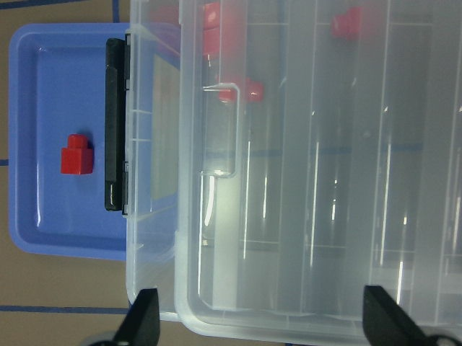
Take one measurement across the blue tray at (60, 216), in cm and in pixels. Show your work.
True size: about 32.7 cm
Edges: (66, 255), (69, 24)
Apparent size = sqrt((69 - 66)^2 + (255 - 24)^2) = 231 px
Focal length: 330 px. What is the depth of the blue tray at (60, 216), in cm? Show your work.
Distance = focal length * true size / apparent size = 330 * 32.7 / 231 = 46.7 cm
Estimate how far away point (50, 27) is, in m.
0.461
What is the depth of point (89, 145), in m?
0.489
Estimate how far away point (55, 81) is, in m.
0.488
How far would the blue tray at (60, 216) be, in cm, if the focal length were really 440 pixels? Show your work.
Distance = focal length * true size / apparent size = 440 * 32.7 / 231 = 62.3 cm
